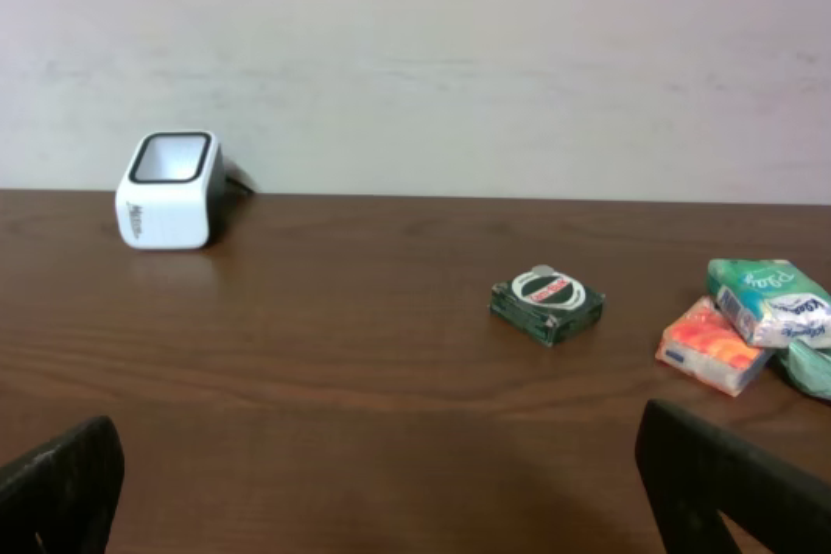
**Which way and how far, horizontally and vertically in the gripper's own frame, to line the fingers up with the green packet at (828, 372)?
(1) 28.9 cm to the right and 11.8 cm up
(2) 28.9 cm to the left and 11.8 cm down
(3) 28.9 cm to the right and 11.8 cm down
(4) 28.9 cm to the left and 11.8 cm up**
3

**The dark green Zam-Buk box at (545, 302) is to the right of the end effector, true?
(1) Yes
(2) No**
1

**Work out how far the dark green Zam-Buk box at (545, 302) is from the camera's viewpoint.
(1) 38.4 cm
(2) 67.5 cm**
1

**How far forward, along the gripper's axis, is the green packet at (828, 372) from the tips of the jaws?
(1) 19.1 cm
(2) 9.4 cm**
1

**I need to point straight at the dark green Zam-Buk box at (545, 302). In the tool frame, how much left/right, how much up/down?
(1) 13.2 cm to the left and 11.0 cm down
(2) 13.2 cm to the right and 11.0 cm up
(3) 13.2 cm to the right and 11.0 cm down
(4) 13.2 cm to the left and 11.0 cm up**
3

